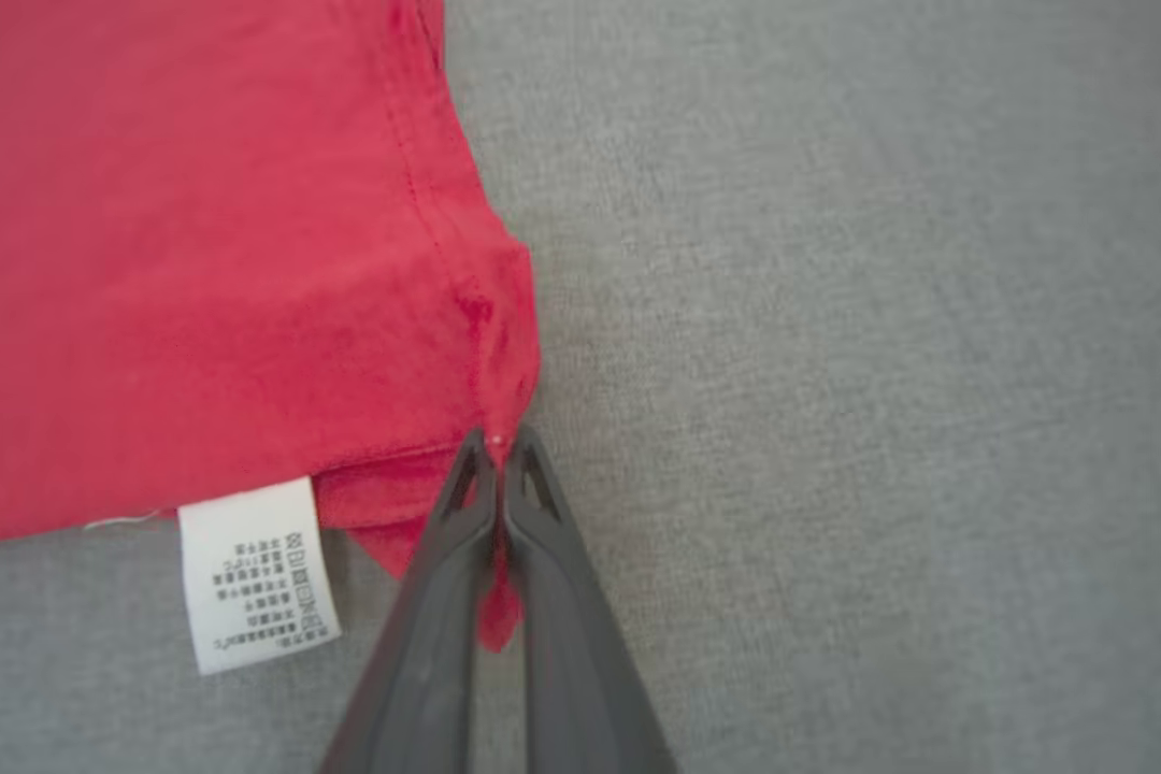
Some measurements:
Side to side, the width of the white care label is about 2.7 centimeters.
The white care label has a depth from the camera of 10.0 centimeters.
